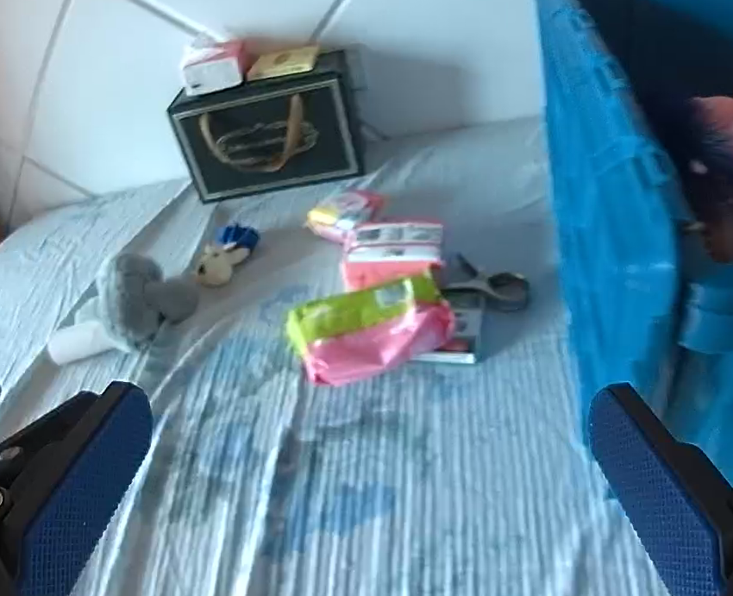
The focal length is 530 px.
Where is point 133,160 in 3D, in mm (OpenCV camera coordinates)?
(-442, -248, 909)

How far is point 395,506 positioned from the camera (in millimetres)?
419

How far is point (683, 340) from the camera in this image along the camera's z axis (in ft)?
0.55

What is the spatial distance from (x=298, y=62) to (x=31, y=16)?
0.52 metres

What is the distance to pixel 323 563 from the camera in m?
0.39

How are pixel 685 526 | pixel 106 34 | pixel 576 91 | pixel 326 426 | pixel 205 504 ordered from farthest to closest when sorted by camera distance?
pixel 106 34 → pixel 326 426 → pixel 205 504 → pixel 576 91 → pixel 685 526

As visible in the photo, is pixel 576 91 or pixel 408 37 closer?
pixel 576 91

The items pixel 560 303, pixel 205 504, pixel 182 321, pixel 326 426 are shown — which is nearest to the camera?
pixel 205 504

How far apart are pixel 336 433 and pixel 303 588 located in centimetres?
15.3

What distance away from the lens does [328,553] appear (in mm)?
398

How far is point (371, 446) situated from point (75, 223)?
74.2 cm

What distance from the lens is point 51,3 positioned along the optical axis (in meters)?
0.69

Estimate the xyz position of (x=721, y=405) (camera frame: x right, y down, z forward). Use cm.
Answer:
(16.8, 5.7, 21.0)

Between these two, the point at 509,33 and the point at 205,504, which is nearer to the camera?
the point at 205,504

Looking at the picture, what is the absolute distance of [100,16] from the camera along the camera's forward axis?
717mm

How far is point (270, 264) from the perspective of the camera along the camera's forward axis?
0.69m

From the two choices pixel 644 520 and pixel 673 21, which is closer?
pixel 644 520

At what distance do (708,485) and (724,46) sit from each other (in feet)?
2.29

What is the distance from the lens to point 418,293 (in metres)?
0.52

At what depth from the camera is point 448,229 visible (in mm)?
669

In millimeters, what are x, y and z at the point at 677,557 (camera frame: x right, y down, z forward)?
(51, 45, 70)

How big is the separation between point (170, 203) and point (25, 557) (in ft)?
2.82

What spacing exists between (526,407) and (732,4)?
1.837 feet
